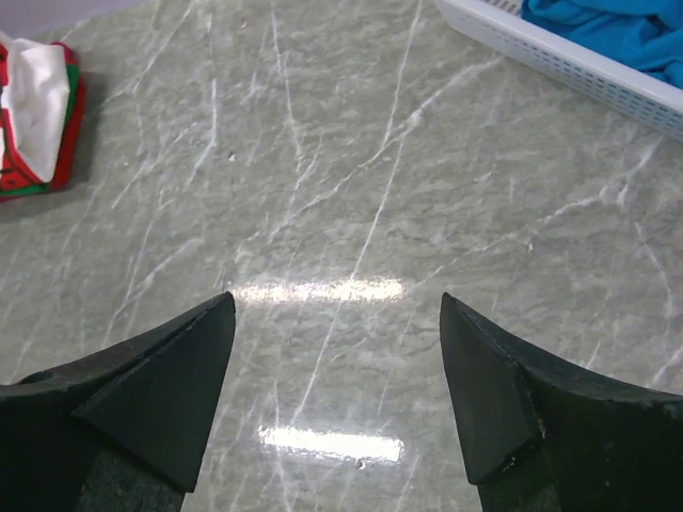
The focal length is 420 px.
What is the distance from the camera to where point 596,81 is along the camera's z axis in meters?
0.348

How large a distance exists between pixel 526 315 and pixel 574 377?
33.0 cm

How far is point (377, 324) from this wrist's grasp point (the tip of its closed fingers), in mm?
284

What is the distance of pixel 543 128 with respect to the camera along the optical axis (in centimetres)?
41.3

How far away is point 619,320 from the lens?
1.179 ft

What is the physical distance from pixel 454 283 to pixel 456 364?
0.961 feet

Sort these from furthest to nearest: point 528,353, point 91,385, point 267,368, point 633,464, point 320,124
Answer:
point 320,124 → point 267,368 → point 528,353 → point 91,385 → point 633,464

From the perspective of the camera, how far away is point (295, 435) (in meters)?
0.431

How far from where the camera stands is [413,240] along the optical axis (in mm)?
432

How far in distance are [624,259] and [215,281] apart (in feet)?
1.395

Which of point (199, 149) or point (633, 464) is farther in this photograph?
point (199, 149)

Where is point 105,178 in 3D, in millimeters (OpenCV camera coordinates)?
(-350, -108, 596)

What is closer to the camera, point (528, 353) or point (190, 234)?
point (528, 353)

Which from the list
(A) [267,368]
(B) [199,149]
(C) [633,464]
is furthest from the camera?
(B) [199,149]

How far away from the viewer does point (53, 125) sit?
0.567 metres

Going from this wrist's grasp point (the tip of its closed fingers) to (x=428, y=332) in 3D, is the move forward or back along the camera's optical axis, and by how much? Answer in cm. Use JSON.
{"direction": "forward", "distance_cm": 26.0}

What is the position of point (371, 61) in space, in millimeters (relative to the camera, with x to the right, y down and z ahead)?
(26, -227, 492)

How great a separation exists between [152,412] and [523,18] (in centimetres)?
45.5

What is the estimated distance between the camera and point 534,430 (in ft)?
0.239

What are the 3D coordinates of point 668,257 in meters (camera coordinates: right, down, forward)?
(0.274, 0.003, 0.357)

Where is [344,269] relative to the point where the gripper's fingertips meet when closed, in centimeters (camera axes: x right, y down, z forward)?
(-0.1, -0.2, 30.1)

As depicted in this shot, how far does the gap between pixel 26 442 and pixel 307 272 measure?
407mm

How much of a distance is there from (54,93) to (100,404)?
66.5cm

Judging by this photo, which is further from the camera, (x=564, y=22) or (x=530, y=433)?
(x=564, y=22)

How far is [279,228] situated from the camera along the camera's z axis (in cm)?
48.6

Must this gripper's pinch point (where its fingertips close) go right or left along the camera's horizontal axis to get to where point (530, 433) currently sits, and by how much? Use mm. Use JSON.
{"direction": "right", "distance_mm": 37}

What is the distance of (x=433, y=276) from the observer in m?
0.418
